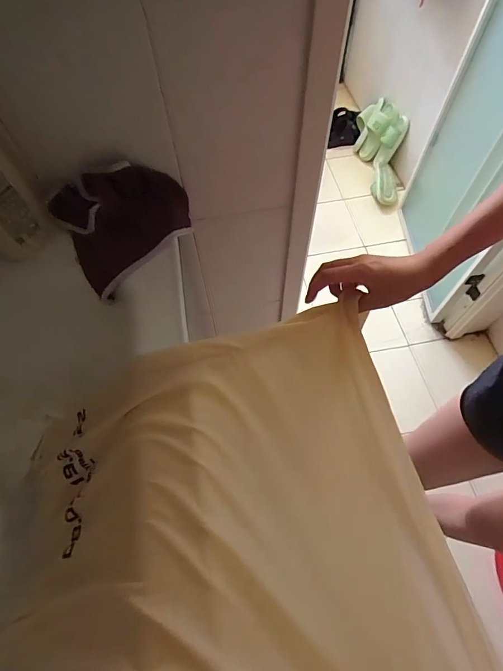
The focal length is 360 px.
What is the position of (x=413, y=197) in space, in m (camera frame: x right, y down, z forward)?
(0.707, -0.602, 1.558)

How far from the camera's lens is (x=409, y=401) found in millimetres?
1345

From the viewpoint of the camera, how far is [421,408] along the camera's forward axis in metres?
1.33

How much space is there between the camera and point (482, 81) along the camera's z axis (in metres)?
1.20

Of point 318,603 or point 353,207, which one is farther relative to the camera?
point 353,207

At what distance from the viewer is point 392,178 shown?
5.488 feet

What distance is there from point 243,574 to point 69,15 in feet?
1.86

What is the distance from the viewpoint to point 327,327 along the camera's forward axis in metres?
0.42

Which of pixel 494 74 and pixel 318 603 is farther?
pixel 494 74

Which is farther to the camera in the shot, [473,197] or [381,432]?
[473,197]

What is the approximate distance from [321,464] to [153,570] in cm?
18.4

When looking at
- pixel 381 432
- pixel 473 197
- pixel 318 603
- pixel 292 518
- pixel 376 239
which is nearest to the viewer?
pixel 318 603

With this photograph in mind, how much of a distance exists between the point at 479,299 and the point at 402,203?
642mm

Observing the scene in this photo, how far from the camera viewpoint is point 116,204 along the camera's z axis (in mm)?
483

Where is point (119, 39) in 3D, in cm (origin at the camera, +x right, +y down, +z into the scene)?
(-14.4, -32.3, 39.1)

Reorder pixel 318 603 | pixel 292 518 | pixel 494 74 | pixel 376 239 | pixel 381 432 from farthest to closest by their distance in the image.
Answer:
pixel 376 239 > pixel 494 74 > pixel 381 432 > pixel 292 518 > pixel 318 603

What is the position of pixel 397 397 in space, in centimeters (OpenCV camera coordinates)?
(55.4, 23.6, 135.8)

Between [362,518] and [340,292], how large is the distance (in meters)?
0.26

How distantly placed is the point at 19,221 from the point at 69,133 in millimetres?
147

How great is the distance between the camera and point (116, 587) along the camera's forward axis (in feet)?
1.05

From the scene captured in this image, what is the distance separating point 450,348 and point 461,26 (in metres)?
1.13

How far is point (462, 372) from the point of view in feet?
4.32

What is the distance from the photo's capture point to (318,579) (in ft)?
1.05
